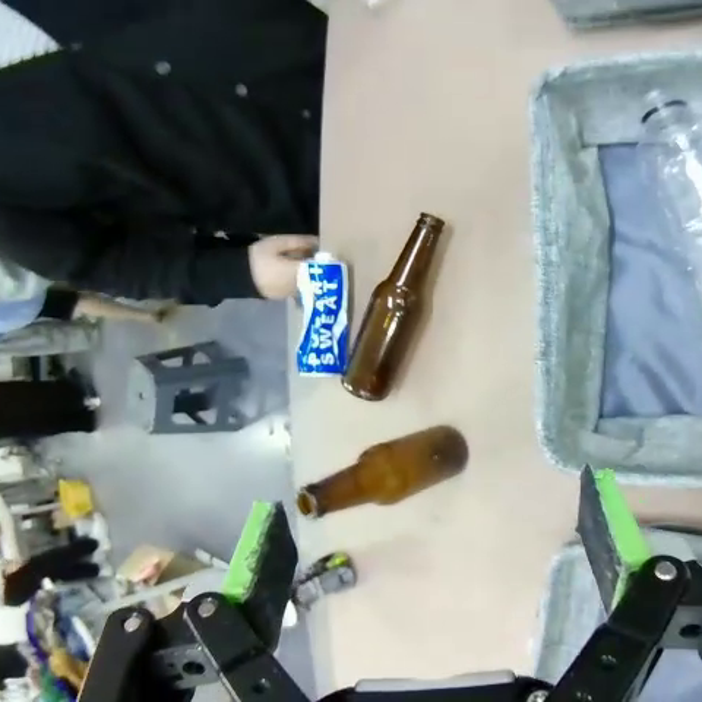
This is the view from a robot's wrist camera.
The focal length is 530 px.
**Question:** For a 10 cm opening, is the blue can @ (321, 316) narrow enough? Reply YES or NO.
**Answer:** YES.

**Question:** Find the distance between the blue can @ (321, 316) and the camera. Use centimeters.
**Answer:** Roughly 57 cm.

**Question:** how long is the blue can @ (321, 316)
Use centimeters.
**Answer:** Roughly 13 cm.

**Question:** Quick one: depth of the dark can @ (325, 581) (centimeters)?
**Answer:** Roughly 58 cm.

